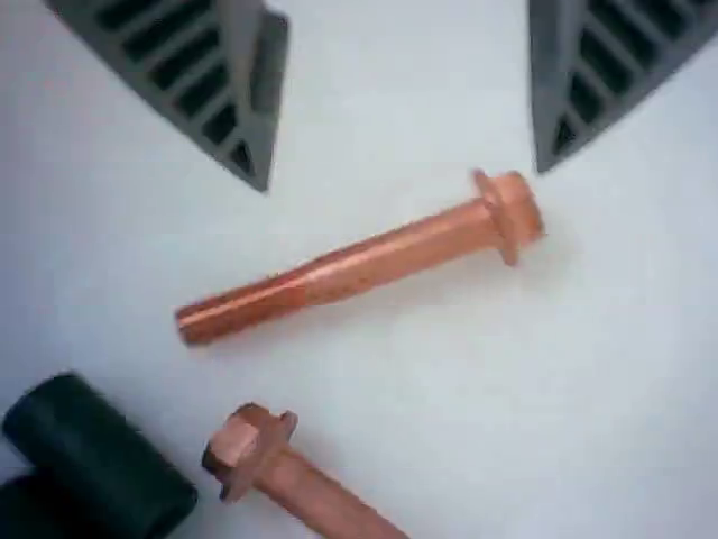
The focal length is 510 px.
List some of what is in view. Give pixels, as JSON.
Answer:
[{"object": "sleeve", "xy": [91, 465]}]

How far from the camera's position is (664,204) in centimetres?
22.3

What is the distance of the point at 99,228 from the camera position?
24.3 cm

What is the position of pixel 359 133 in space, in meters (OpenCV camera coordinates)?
(0.000, -0.061, 0.225)

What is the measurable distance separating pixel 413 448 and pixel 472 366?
5.3 centimetres

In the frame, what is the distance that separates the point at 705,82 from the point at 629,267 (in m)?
0.082

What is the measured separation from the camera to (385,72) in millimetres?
219

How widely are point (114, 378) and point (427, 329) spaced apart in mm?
161

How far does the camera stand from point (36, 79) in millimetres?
231

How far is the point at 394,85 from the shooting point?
0.220 meters

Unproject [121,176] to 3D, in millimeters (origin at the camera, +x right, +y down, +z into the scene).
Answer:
(-110, -43, 237)

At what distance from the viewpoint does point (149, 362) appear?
25.6 centimetres

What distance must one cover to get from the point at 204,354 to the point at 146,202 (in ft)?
0.258

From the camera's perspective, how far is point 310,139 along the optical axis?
0.227 metres

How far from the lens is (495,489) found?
0.849 ft
